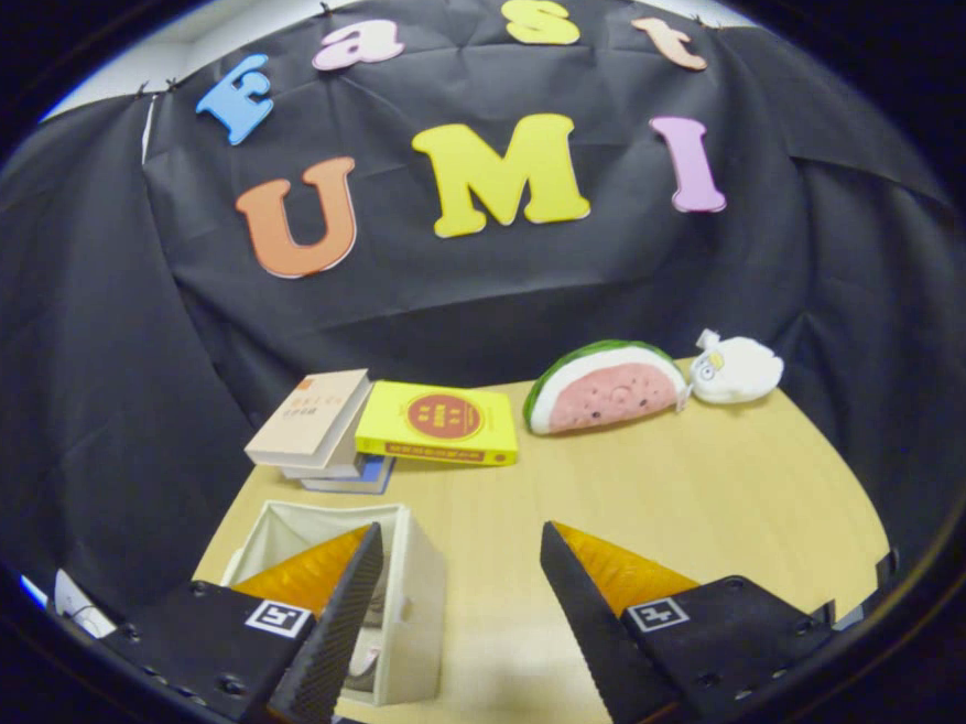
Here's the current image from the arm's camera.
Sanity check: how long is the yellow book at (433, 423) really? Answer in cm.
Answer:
Somewhere around 26.7 cm.
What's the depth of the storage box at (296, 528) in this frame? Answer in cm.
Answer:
38.2 cm, roughly.
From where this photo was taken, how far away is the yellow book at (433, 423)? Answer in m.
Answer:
About 0.601 m.
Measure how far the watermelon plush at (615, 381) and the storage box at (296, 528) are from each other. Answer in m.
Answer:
Somewhere around 0.552 m.
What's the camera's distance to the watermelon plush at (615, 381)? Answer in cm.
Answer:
Around 56.9 cm.
